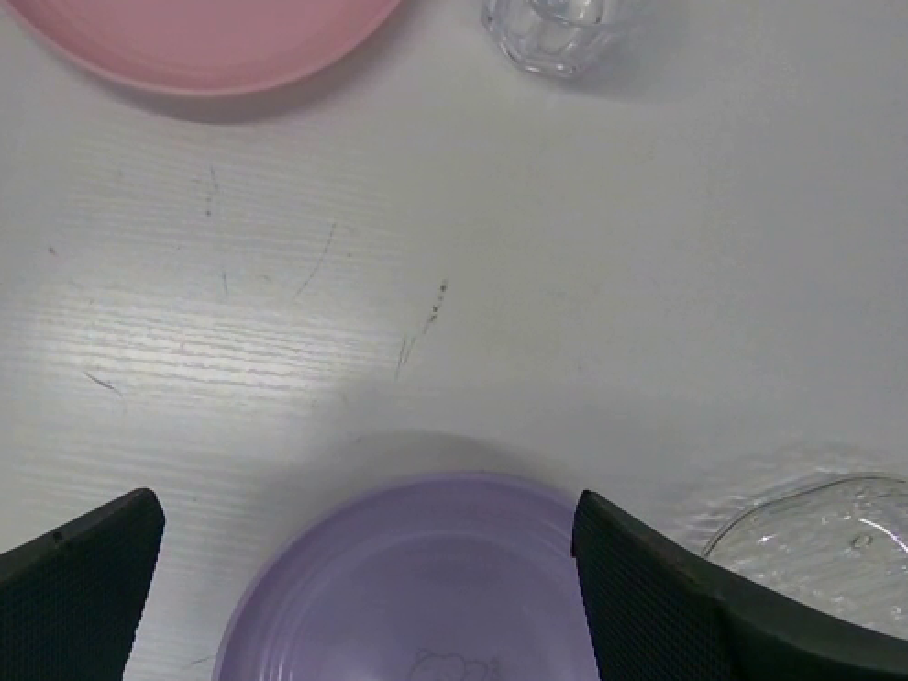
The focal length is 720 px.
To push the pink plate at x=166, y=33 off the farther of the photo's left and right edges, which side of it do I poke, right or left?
left
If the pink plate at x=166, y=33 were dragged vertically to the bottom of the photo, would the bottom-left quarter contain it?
yes
